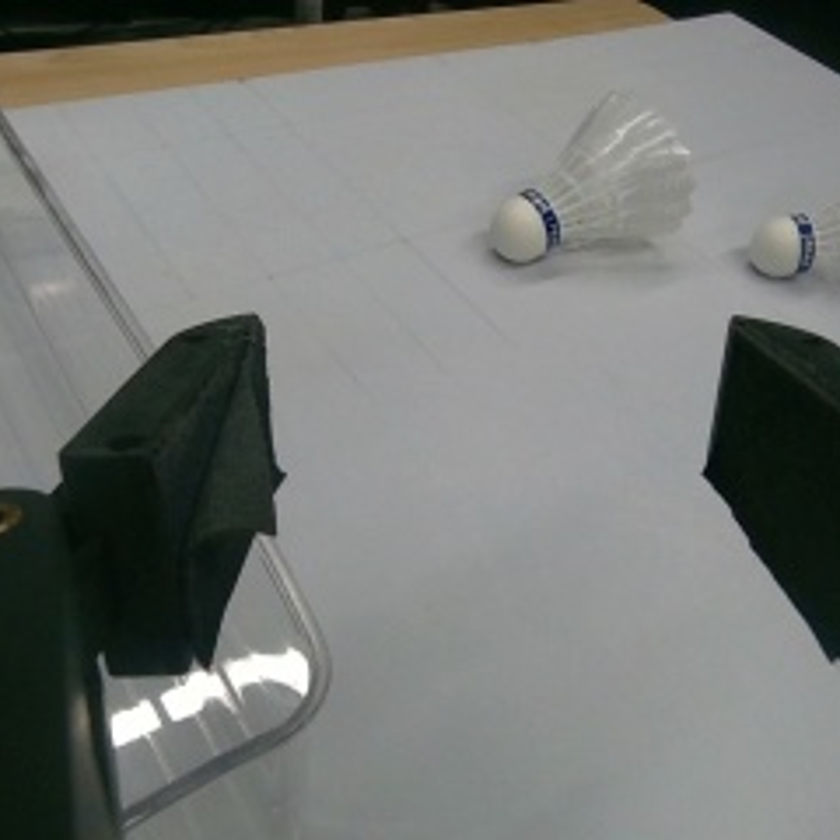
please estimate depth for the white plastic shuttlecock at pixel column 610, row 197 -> ~0.303m
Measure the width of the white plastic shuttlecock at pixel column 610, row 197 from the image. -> ~0.066m
